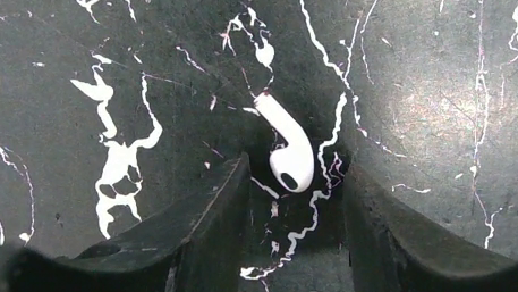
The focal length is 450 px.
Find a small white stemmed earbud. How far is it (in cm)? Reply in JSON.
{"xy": [291, 160], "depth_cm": 14.2}
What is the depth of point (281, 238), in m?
0.159
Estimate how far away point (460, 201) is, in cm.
15.4
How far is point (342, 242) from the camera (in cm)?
15.9
